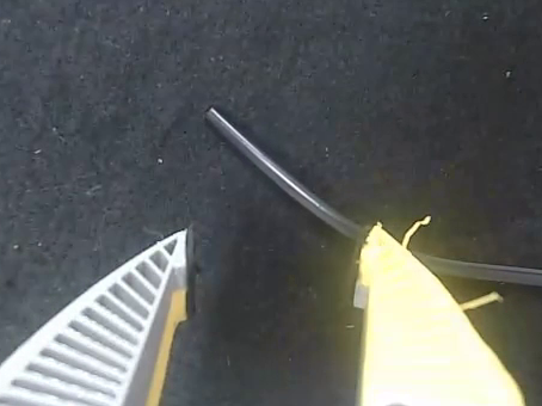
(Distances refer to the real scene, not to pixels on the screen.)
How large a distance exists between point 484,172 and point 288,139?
0.186 ft

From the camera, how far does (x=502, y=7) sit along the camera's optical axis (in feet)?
0.522

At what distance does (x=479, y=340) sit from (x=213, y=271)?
0.247 ft

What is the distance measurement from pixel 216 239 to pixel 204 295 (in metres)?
0.016

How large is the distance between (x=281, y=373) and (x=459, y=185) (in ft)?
0.236

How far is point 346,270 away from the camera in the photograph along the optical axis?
0.502 feet

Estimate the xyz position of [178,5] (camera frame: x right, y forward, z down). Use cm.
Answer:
(-2.6, 14.9, -5.6)

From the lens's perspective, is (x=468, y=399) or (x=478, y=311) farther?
(x=478, y=311)

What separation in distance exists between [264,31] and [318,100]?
0.082ft

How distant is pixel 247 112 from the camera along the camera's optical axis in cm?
15.1

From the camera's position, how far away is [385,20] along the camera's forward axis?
15.5 centimetres

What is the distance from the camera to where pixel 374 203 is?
0.154m

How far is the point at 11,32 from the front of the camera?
0.145 meters

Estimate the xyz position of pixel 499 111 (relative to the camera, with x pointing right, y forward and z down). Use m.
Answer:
(0.065, 0.158, -0.026)

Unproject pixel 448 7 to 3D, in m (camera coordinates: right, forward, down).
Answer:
(0.051, 0.157, -0.056)

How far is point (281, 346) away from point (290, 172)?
0.048 m

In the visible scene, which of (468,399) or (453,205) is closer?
(468,399)

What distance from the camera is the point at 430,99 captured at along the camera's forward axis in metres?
0.156

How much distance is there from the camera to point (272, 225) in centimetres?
15.1

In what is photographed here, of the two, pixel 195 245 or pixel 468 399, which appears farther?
pixel 195 245

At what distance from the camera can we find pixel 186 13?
15.0 cm
